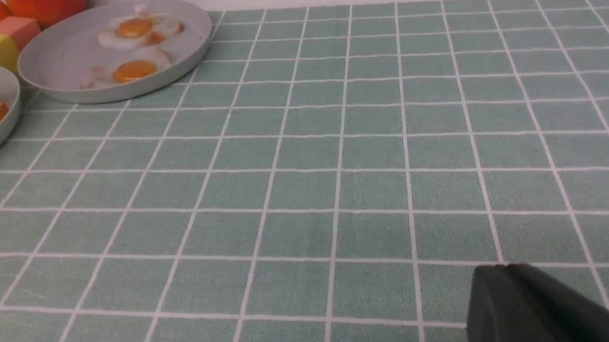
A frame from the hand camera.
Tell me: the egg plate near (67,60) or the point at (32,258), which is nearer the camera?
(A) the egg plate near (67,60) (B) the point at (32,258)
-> (B)
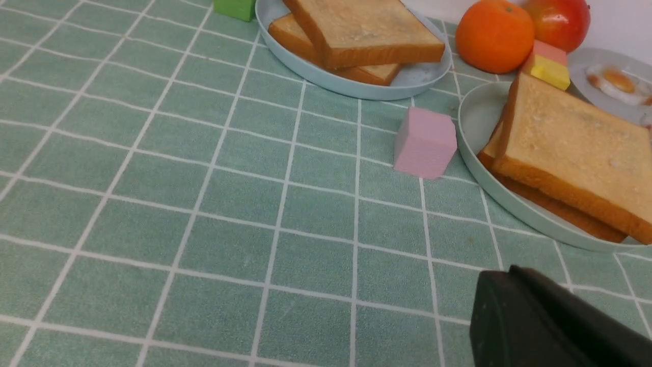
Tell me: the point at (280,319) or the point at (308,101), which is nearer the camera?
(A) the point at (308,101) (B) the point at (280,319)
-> (B)
